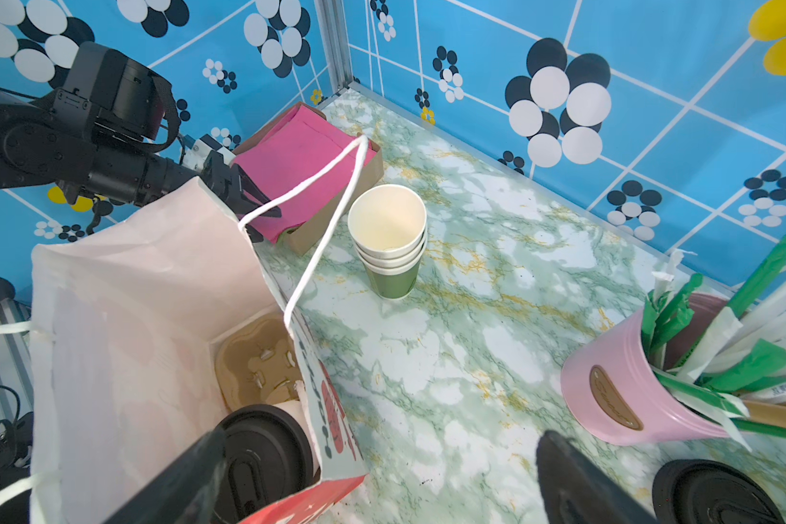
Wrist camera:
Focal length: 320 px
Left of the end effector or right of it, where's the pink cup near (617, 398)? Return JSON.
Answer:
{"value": "right"}
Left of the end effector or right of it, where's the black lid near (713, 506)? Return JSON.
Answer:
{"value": "right"}
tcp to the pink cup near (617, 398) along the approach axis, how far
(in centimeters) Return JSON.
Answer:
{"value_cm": 14.9}
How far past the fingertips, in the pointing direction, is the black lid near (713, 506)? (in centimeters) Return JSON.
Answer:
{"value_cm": 11.1}
